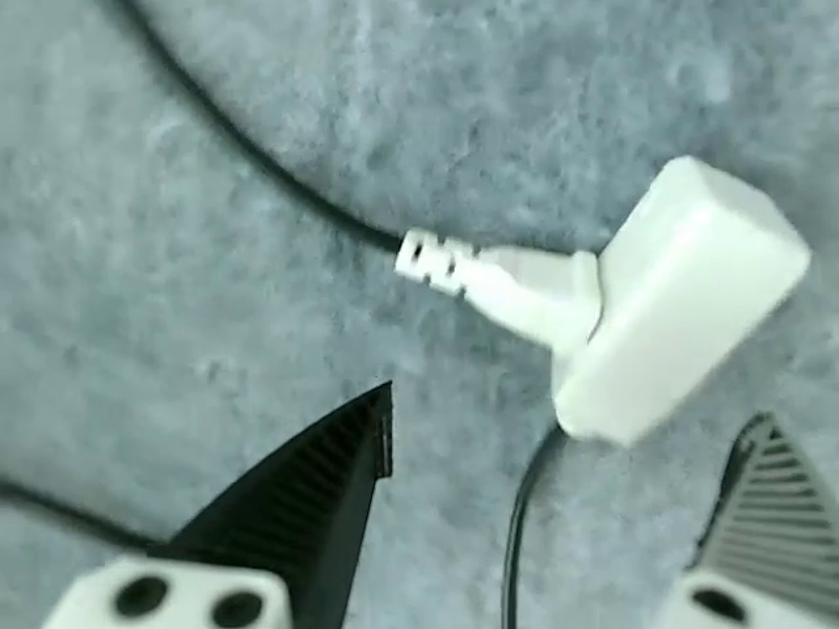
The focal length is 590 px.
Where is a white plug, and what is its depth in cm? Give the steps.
Pixel: (683, 309)
Endpoints: (526, 338), (696, 159)
Span in pixels = √((696 − 526)² + (338 − 159)²) = 247 px
Actual span ≈ 4.3 cm
Distance from the camera = focal length × actual span ÷ span in pixels = 590 × 4.3 ÷ 247 = 10.3 cm
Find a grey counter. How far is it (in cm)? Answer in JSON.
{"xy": [197, 237], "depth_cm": 12.1}
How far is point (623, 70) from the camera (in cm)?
10.8
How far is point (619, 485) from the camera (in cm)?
15.0
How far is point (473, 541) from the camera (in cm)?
15.7
